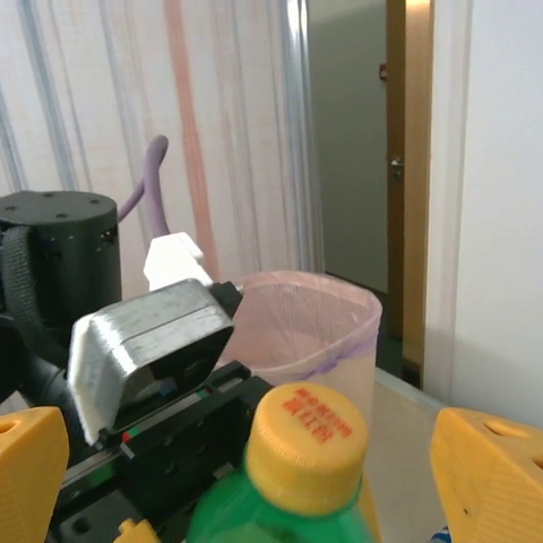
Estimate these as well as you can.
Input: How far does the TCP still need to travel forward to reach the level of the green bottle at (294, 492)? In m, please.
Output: 0.005m.
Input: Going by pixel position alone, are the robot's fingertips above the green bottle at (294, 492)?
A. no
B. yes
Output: B.
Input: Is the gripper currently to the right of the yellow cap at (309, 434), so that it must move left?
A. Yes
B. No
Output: B.
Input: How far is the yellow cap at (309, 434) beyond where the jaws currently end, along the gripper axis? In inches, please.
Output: 0.5in.
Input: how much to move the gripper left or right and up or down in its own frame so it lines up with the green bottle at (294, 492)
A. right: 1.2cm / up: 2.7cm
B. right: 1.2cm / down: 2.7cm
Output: B.
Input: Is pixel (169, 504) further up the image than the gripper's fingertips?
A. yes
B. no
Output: B.
